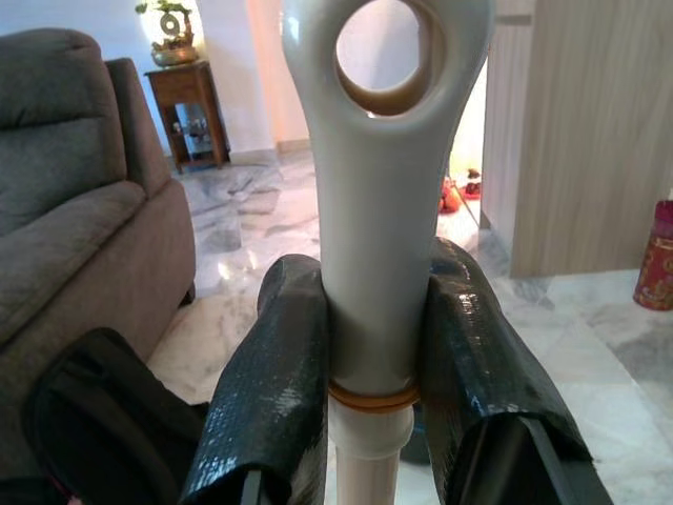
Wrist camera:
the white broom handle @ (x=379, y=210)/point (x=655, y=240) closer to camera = The white broom handle @ (x=379, y=210)
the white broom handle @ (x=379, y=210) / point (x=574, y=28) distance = 1.27 m
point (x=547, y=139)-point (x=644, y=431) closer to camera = Point (x=644, y=431)
